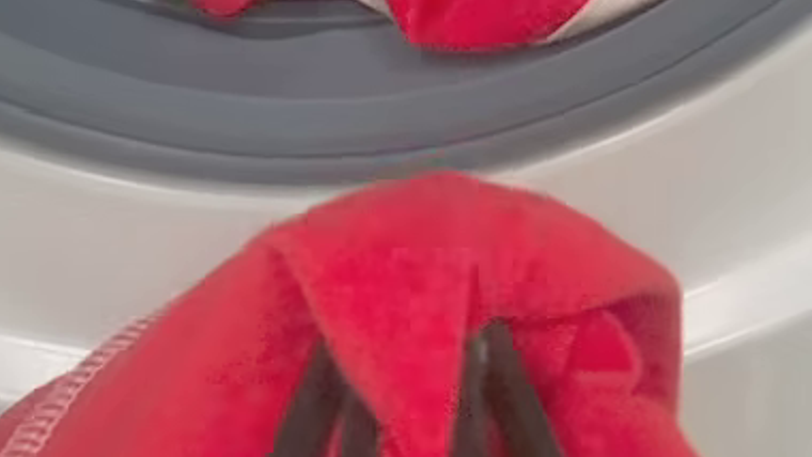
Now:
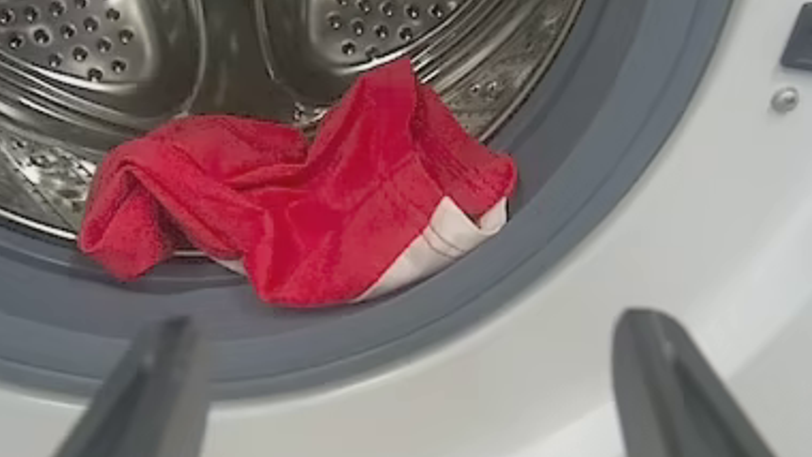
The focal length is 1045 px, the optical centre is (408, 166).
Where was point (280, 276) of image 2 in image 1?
[435, 10]
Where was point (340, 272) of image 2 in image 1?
[523, 0]
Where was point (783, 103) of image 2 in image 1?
out of view
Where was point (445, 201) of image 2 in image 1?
out of view
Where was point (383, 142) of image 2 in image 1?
out of view
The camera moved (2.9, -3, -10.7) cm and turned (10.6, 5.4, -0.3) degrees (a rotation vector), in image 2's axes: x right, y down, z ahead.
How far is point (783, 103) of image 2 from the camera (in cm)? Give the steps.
In image 1: out of view, so can't triangulate
Estimated depth ≈ 33.3 cm
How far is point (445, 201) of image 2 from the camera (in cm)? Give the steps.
In image 1: out of view, so can't triangulate
Estimated depth ≈ 34.4 cm
